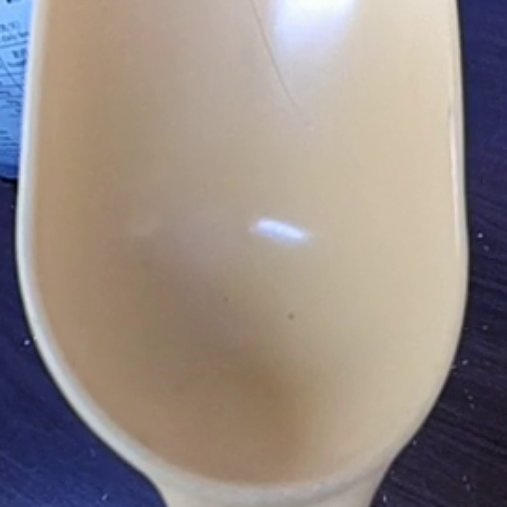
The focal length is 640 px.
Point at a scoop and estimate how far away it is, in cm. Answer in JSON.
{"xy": [244, 208], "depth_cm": 9.1}
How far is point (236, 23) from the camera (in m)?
0.09
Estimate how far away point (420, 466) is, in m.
0.26
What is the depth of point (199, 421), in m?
0.07
